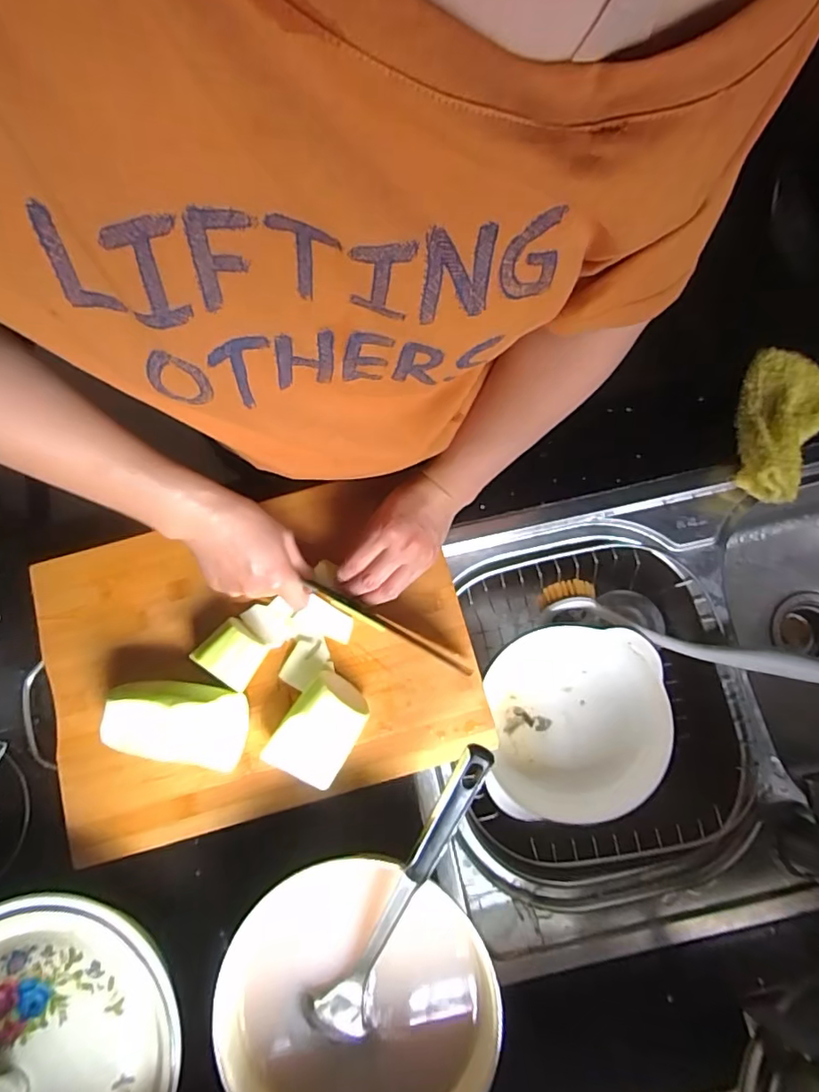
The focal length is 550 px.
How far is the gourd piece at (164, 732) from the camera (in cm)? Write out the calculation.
Endpoints: (103, 709), (248, 735)
Actual size: about 12.9 cm
Apparent size = sqrt((248 - 103)^2 + (735 - 709)^2) = 147 px
Depth = focal length * actual size / apparent size = 550 * 12.9 / 147 = 48.3 cm
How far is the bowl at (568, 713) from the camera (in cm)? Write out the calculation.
Endpoints: (579, 625), (579, 825)
Actual size: about 22.1 cm
Apparent size = 825 - 625 = 200 px
Depth = focal length * actual size / apparent size = 550 * 22.1 / 200 = 60.8 cm
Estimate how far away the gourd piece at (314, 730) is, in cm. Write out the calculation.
Endpoints: (351, 683), (291, 776)
Actual size: about 9.6 cm
Apparent size = sqrt((351 - 291)^2 + (776 - 683)^2) = 111 px
Depth = focal length * actual size / apparent size = 550 * 9.6 / 111 = 47.6 cm
